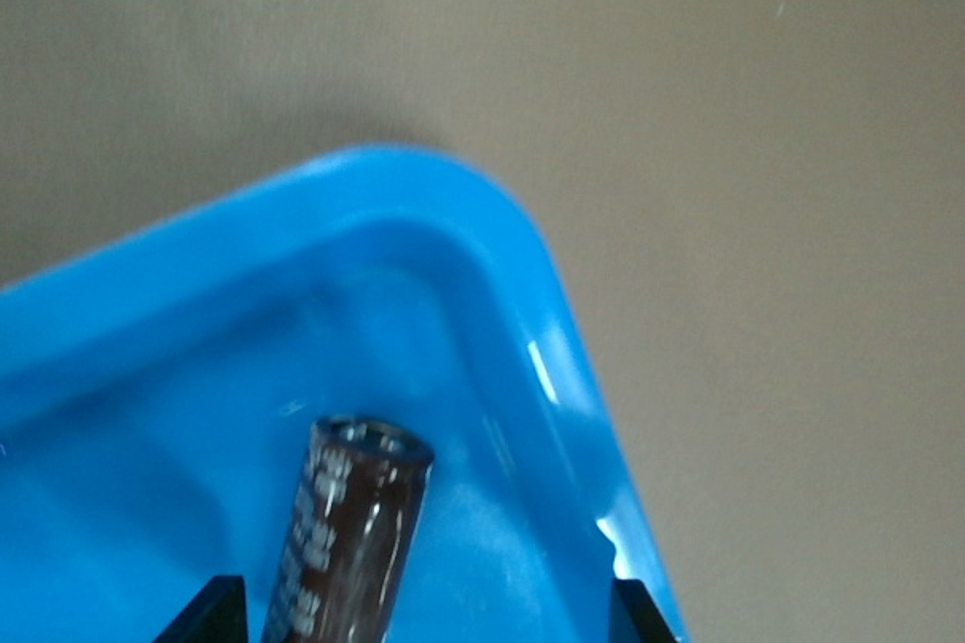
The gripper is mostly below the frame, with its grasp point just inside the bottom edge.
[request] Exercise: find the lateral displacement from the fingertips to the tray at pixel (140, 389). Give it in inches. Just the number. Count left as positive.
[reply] 2.6
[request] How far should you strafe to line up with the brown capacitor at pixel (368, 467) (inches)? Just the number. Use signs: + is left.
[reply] 0.4
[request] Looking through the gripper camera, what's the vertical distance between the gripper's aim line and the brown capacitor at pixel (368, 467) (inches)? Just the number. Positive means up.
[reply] 1.8
